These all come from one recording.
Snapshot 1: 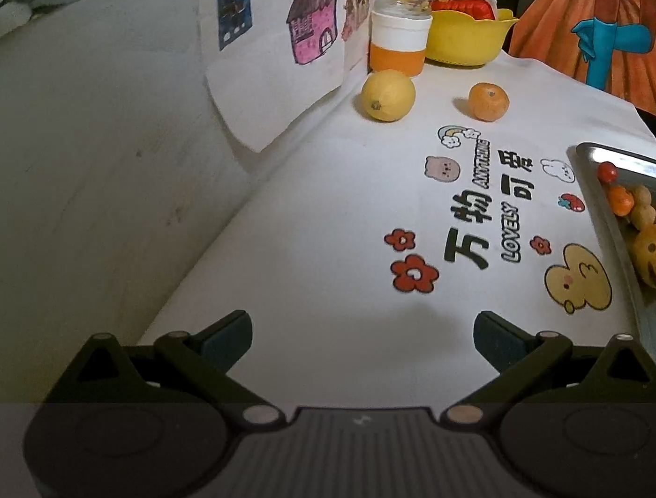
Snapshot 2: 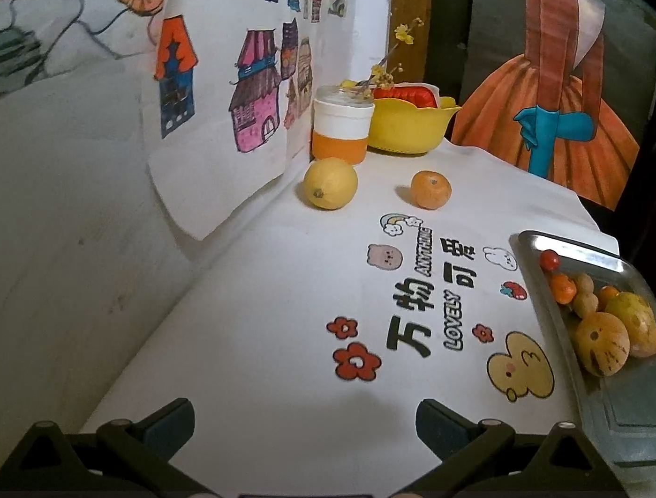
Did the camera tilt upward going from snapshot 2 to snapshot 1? no
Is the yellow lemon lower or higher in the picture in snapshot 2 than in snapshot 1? lower
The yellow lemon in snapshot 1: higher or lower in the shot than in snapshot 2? higher
